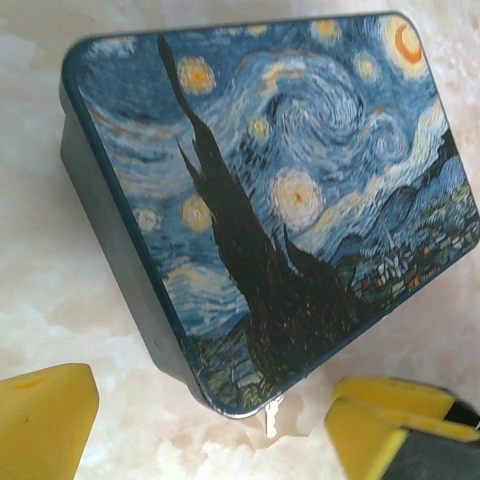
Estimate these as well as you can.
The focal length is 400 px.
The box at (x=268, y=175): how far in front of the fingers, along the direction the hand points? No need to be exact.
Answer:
3 in
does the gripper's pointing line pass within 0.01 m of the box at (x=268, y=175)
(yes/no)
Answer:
No
